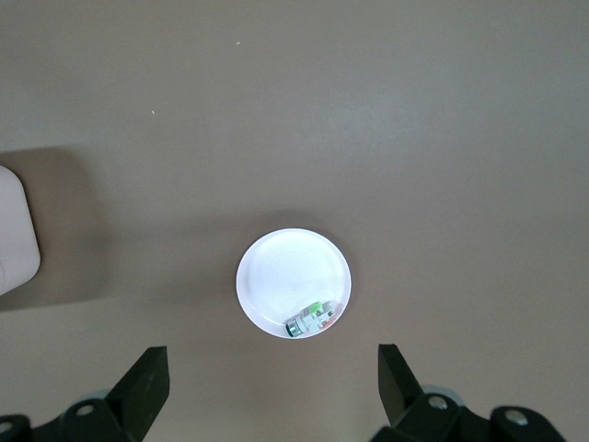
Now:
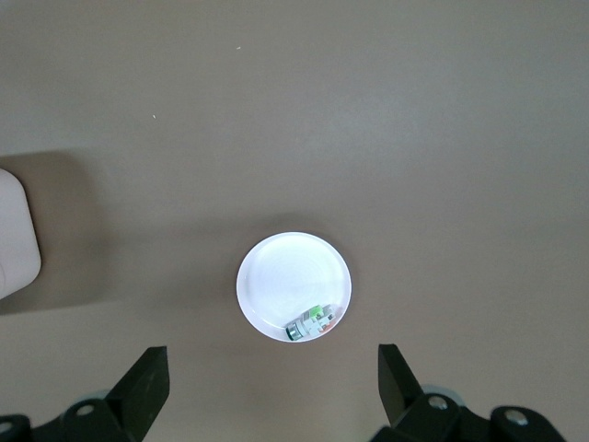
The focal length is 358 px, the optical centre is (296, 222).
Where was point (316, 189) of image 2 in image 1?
[315, 185]
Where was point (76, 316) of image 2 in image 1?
[76, 312]
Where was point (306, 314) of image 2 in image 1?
[305, 310]
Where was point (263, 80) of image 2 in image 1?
[263, 76]
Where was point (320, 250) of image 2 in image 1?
[320, 246]
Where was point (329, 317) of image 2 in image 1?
[328, 313]
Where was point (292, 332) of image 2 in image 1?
[291, 329]
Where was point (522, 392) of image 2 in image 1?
[521, 388]
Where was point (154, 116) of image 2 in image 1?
[153, 112]
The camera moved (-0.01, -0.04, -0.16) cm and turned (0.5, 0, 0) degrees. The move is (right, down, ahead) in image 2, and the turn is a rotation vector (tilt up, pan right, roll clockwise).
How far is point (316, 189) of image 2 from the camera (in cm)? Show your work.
Match in image 1: (315, 185)
Lens distortion: small
With the camera's turn undone = (315, 185) rotated by (-0.5, 0, 0) degrees = (315, 188)
Disparity in x = 315 − 316 = -1 px, too small to triangulate
Depth by eye ≈ 56.5 cm
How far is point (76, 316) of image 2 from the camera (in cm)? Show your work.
Match in image 1: (76, 312)
Lens distortion: small
With the camera's turn undone = (76, 312) rotated by (-0.5, 0, 0) degrees = (76, 315)
Disparity in y = 315 − 316 = -1 px, too small to triangulate
Depth by eye ≈ 60.4 cm
